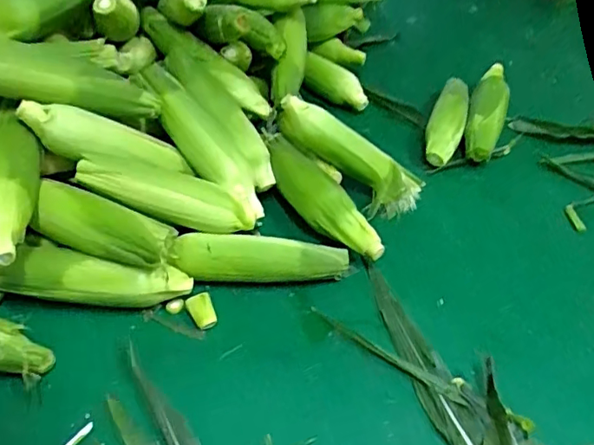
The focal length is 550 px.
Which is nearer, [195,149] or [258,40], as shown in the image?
[195,149]

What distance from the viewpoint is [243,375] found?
564 millimetres

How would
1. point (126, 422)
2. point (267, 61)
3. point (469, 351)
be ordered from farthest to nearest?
point (267, 61), point (469, 351), point (126, 422)

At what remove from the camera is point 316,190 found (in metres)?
0.655

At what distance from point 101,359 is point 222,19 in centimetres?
45.1

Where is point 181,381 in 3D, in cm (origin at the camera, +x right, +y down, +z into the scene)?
(-11.7, 16.2, 55.6)

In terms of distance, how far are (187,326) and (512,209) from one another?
0.481 metres

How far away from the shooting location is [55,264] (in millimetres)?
581

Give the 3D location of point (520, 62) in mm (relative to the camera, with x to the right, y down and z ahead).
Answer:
(446, -319, 1089)

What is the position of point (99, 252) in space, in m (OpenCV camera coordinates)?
(-0.205, 0.031, 0.566)

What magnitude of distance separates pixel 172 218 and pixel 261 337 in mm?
164

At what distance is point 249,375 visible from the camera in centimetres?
56.6

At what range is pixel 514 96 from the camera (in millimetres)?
1141

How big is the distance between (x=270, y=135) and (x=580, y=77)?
733 millimetres

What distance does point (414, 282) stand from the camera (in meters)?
0.672

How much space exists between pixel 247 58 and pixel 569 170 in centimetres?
52.8

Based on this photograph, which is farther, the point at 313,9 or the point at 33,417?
the point at 313,9

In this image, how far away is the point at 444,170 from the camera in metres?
0.818

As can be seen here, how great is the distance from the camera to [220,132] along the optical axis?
678 mm

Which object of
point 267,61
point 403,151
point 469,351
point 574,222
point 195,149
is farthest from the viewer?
point 403,151

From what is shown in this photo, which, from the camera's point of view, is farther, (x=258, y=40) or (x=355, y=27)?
(x=355, y=27)

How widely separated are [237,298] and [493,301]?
30.5 centimetres

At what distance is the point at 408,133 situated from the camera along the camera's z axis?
0.931m
